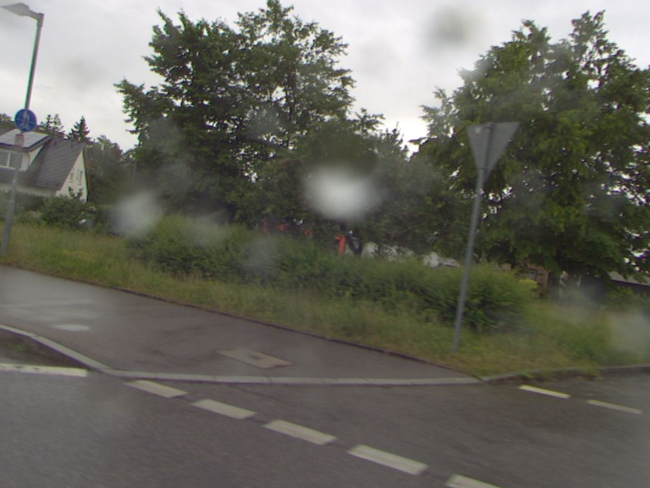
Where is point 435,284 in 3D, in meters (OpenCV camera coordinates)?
(1.69, 0.61, 10.19)

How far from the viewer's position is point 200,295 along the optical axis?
32.1ft

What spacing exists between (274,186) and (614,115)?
11066 millimetres

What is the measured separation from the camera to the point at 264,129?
742 inches

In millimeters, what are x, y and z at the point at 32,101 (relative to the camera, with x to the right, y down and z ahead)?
(-5403, -2522, 11619)

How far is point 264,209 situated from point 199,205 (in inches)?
347

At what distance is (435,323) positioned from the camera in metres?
8.86

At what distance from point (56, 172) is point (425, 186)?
4773cm

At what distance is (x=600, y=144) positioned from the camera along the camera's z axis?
19244 millimetres

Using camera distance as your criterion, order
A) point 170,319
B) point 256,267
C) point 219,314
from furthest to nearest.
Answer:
point 256,267 > point 219,314 > point 170,319

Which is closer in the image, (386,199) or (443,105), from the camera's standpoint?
(386,199)

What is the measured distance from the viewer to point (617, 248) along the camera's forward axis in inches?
720

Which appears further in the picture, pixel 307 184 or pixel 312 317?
pixel 307 184

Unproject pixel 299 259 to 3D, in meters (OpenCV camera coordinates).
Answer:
(-0.46, 0.25, 10.98)

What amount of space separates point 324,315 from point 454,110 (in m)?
13.0

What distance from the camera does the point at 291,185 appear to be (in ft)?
38.7

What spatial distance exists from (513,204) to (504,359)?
1278 centimetres

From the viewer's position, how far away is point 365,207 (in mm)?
12014

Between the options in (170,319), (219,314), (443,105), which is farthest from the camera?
(443,105)

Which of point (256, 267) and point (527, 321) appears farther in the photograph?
point (256, 267)

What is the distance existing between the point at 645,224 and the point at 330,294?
13168 millimetres

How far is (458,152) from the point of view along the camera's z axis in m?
19.6

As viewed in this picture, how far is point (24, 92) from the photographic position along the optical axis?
37.7 feet
